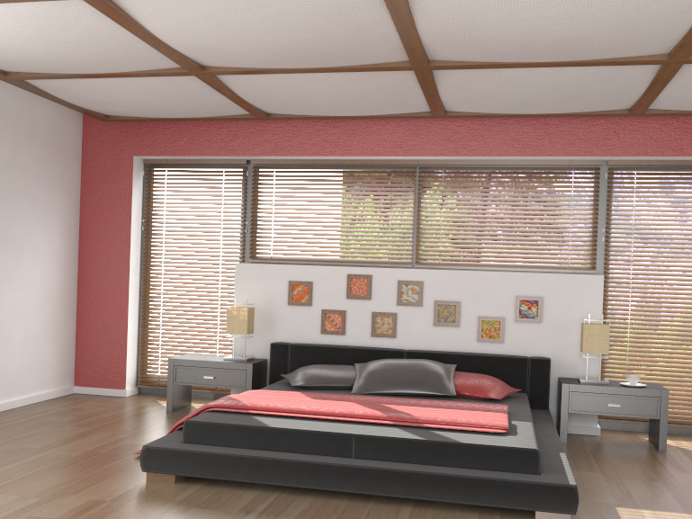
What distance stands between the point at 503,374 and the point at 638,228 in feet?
5.16

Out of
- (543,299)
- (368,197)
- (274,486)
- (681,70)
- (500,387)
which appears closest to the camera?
(274,486)

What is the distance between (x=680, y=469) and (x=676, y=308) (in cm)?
164

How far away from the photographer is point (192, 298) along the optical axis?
697cm

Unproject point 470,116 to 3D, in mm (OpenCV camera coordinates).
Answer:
(934, -1076, 6109)

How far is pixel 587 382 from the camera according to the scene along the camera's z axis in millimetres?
5742

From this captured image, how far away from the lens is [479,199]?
21.3ft

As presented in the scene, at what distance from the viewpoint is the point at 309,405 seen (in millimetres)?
4570

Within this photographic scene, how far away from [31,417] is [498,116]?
162 inches

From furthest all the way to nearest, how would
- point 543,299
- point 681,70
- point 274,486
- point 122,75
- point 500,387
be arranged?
point 543,299
point 500,387
point 122,75
point 681,70
point 274,486

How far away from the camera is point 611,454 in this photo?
210 inches

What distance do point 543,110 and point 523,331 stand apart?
5.42 feet

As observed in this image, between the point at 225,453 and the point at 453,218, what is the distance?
3.27 m

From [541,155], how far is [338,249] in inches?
70.9

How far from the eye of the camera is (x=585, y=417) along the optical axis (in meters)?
6.02

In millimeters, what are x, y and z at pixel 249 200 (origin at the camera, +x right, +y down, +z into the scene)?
(-835, -513, 6911)

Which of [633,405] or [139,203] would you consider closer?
[633,405]

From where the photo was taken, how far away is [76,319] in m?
6.97

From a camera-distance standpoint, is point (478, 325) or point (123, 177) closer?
point (478, 325)

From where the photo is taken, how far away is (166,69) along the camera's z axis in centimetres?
505

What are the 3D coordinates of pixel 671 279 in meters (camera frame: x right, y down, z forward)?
(2.49, 0.15, 6.21)

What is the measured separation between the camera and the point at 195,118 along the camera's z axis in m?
6.49
